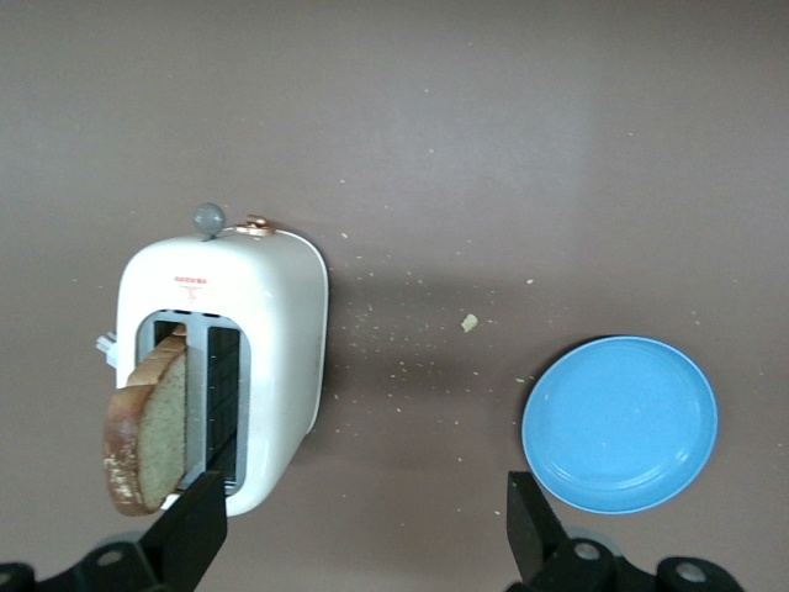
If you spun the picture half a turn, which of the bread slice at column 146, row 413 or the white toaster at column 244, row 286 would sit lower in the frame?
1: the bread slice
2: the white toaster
2

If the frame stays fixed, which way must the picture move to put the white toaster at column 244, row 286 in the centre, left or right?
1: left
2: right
2

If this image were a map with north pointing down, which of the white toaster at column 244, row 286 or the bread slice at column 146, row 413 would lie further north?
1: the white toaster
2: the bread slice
2

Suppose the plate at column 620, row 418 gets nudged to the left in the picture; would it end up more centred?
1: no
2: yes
2

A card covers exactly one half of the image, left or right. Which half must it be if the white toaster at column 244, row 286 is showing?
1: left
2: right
2

